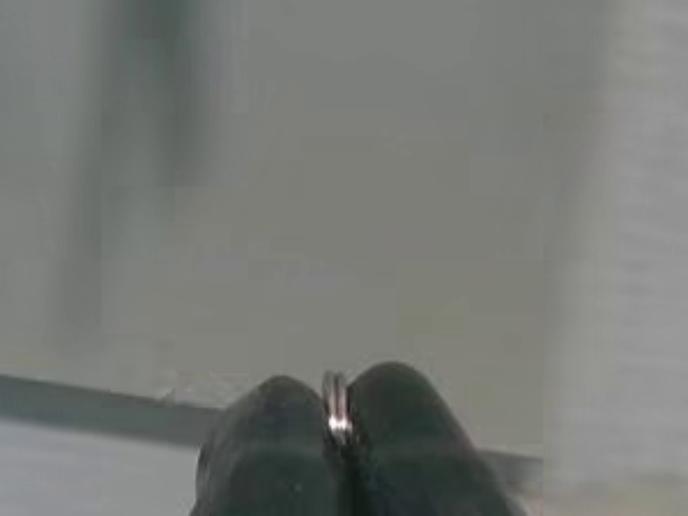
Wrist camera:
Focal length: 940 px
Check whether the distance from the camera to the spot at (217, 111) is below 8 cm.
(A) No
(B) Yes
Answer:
(A) No
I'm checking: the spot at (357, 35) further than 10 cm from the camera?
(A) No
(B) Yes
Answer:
(B) Yes
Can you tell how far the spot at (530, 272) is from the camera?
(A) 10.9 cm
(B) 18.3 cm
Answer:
(B) 18.3 cm
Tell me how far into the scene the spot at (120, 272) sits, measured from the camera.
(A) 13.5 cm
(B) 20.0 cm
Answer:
(B) 20.0 cm
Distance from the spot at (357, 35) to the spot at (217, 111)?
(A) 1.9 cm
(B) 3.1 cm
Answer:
(B) 3.1 cm
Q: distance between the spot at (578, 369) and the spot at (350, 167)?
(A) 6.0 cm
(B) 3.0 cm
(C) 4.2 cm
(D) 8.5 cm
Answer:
(A) 6.0 cm
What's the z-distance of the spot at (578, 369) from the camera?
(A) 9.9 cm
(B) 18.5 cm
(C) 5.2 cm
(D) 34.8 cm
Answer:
(B) 18.5 cm
